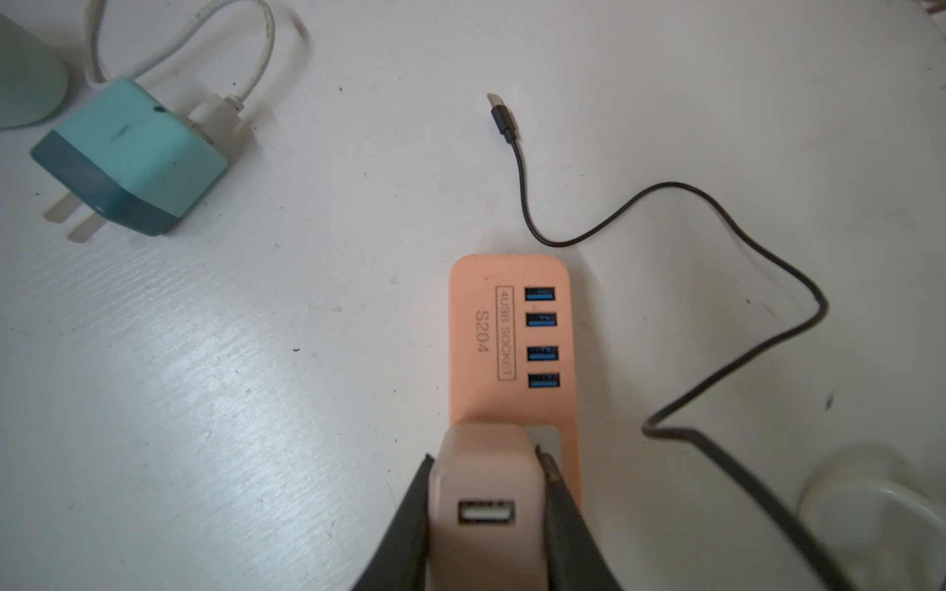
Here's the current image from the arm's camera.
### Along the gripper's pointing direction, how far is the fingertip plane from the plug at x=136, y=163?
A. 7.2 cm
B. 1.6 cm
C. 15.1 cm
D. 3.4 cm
A

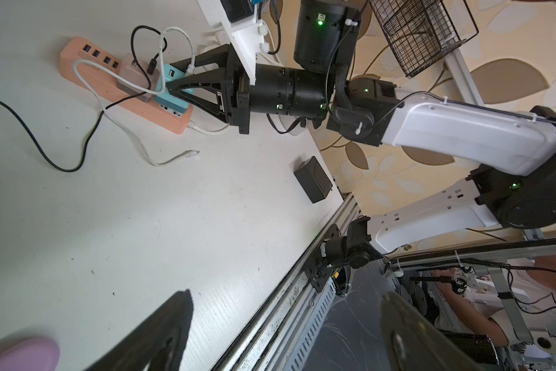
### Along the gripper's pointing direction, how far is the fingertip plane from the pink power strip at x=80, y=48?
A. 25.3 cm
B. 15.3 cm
A

